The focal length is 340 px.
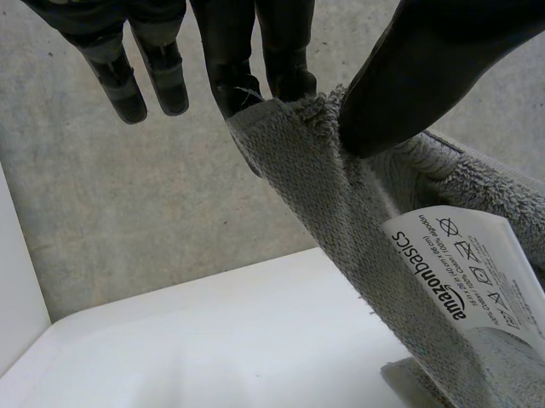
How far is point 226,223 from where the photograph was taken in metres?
0.689

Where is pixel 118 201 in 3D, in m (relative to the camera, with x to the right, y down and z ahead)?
(-0.295, -0.010, 0.636)

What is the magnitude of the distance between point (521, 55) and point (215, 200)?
0.829 m

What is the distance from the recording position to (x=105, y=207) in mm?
632

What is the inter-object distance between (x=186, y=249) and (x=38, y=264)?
0.878 ft

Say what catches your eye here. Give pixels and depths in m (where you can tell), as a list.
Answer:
- towel (316, 188)
- printed label (465, 263)
- table (214, 340): 0.415 m

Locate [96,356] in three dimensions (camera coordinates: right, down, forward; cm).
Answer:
(-22.8, 19.3, 42.7)

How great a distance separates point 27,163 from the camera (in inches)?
23.38

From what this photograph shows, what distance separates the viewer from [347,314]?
42.1 cm

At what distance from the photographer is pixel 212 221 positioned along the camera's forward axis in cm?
68.2

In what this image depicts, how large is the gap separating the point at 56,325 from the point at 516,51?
46.31 inches

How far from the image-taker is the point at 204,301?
0.557 m

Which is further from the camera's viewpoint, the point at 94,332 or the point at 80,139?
the point at 80,139

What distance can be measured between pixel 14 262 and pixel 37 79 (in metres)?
0.319

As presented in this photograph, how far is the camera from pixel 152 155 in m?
0.642

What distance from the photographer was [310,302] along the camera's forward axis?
478 mm

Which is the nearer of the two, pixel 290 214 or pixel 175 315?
pixel 175 315
